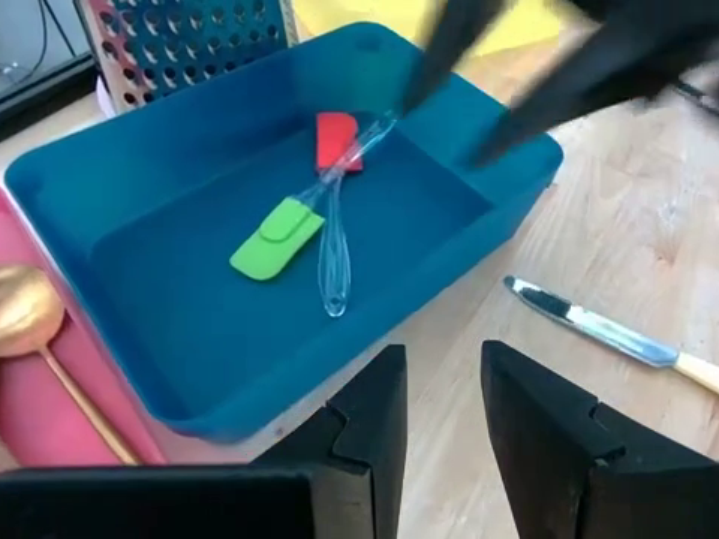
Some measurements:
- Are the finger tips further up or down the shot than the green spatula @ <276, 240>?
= down
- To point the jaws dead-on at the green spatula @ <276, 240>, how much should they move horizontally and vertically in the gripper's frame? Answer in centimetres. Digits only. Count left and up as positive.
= [8.4, -2.7]
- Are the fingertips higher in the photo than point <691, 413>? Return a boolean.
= true
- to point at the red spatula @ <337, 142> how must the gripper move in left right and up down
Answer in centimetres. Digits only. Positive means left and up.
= [5.3, 2.5]
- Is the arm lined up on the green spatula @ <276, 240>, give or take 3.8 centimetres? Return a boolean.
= false
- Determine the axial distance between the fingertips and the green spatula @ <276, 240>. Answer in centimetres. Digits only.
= 19.2
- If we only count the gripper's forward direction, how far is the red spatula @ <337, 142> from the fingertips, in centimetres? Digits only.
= 26.5
